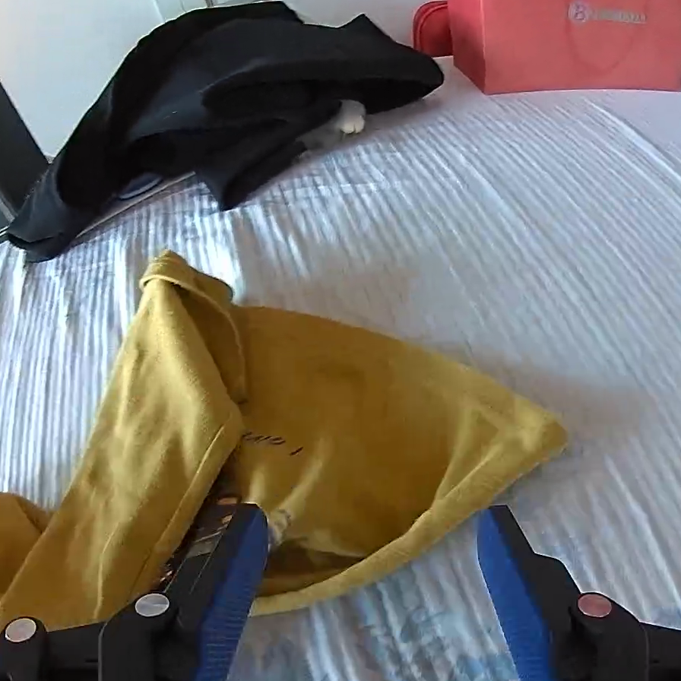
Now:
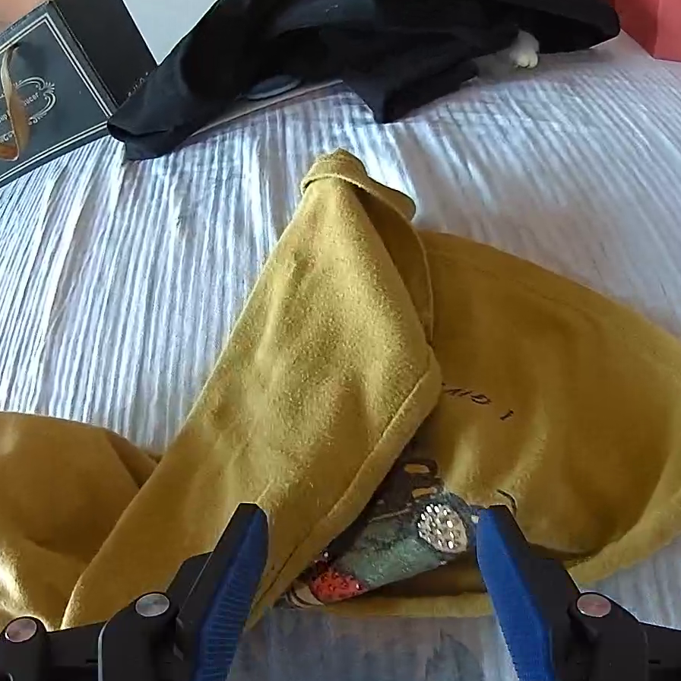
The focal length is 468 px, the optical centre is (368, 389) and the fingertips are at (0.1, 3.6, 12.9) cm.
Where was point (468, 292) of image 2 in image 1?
[272, 356]
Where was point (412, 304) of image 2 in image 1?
[218, 374]
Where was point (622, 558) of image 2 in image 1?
[389, 558]
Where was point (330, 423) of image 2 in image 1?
[160, 472]
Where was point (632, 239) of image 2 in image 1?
[431, 281]
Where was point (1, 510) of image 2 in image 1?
out of view
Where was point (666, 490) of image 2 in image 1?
[441, 495]
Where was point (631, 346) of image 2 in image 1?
[417, 379]
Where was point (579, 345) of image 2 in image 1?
[368, 385]
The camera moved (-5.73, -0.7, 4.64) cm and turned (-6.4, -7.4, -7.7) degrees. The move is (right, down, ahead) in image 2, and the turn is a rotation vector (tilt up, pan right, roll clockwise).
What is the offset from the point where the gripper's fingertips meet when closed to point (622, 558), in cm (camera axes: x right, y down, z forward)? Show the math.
Match in image 1: (389, 558)
Lens distortion: too large to triangulate
Estimated depth ≈ 13.5 cm
Right of the camera ≈ 8.6 cm
Down from the camera ≈ 5.7 cm
Offset = (right, down, depth) - fingertips = (8.6, 5.7, 13.5) - (0.1, 3.6, 12.9) = (8.5, 2.1, 0.6) cm
Between the fingers? no
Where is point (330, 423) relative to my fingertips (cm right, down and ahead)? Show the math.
Match in image 1: (160, 472)
Lens distortion: too large to triangulate
Estimated depth ≈ 14.8 cm
Right of the camera = (x - centre x) · depth / focal length = (330 - 368) · 14.8 / 468 = -1.2 cm
Down from the camera = (y - centre y) · depth / focal length = (423 - 389) · 14.8 / 468 = 1.1 cm
Offset = (right, down, depth) - fingertips = (-1.2, 1.1, 14.8) - (0.1, 3.6, 12.9) = (-1.3, -2.5, 1.9) cm
Between the fingers? no
